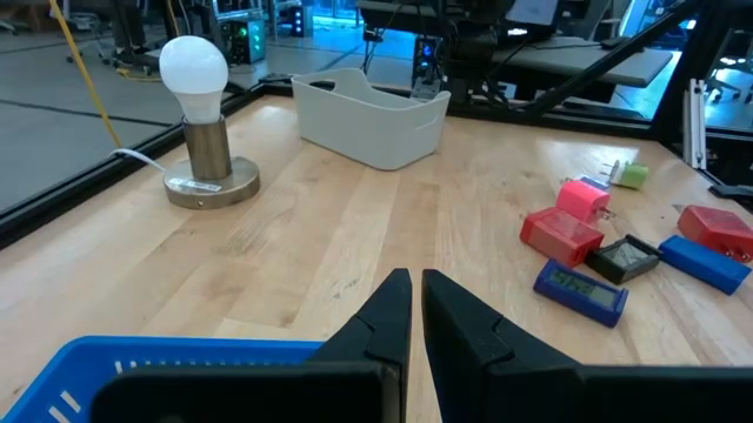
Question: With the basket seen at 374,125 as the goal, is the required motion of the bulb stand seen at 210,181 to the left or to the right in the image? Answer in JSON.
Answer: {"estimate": "right"}

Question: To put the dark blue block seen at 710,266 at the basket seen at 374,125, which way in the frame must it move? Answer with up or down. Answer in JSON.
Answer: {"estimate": "up"}

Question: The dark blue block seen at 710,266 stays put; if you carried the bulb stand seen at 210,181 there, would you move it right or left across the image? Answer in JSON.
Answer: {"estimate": "right"}

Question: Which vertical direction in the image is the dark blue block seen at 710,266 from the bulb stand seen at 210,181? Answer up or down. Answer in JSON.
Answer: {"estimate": "down"}

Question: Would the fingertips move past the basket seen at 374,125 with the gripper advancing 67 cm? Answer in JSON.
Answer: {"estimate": true}

